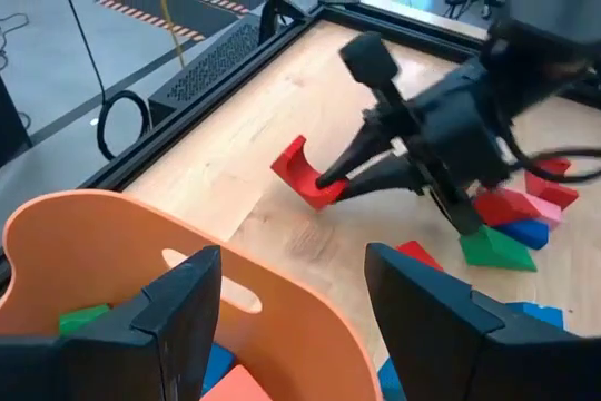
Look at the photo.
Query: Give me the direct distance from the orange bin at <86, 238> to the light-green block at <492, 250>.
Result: ~31.5cm
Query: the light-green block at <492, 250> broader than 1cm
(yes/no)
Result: Yes
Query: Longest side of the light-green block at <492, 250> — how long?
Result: 6.2cm or so.
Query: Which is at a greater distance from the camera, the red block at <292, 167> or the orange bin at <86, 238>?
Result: The red block.
